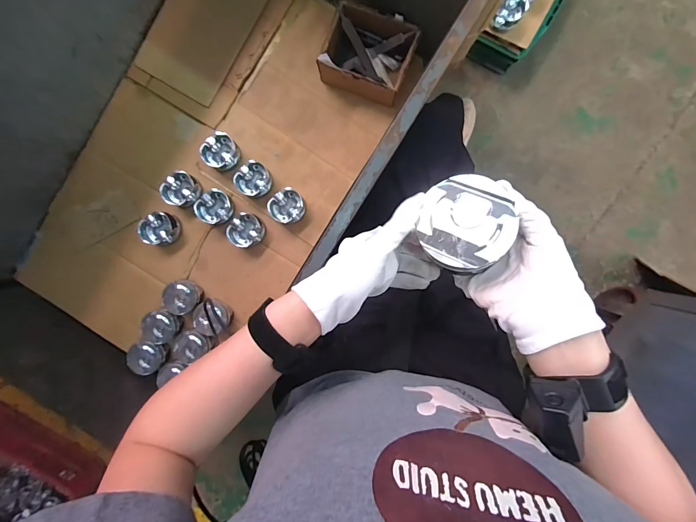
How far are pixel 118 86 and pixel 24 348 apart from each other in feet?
2.991

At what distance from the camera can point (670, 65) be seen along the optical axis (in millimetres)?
995

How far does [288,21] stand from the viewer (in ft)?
2.611

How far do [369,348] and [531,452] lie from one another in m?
0.204

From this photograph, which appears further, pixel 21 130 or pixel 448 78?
pixel 448 78

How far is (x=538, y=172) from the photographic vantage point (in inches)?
39.98

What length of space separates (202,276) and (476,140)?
0.897 m

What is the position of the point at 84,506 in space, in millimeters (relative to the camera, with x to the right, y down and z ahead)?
(-168, 155, 210)

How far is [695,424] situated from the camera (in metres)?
0.629

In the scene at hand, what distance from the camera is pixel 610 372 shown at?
27.5cm

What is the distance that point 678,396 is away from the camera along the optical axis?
0.661 metres

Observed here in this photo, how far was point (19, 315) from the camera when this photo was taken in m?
0.977

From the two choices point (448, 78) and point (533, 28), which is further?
point (448, 78)

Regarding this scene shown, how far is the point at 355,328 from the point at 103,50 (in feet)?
2.840

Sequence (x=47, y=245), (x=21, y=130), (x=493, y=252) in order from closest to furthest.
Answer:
(x=493, y=252) < (x=21, y=130) < (x=47, y=245)

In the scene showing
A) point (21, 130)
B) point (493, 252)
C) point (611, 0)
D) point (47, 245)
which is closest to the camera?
point (493, 252)

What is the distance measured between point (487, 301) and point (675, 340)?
718 mm

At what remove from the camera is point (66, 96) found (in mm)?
708

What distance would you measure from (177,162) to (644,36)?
4.532 ft

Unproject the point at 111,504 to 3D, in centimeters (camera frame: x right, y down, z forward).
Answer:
(-15.4, 15.8, 21.5)

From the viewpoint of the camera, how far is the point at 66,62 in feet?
2.173

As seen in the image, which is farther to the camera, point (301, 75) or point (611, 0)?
point (611, 0)

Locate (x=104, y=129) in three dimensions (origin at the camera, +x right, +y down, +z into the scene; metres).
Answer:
(-0.639, -0.346, 0.826)
